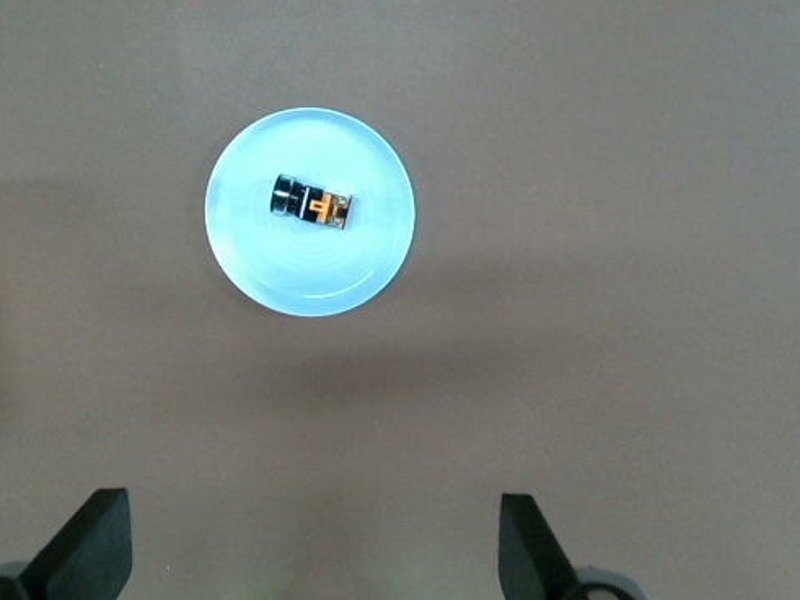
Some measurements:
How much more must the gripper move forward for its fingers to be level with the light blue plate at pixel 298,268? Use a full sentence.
The remaining forward travel before the fingers are even with the light blue plate at pixel 298,268 is 42.5 cm.
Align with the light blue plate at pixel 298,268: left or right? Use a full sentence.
For alignment with the light blue plate at pixel 298,268, the direction of travel is left.
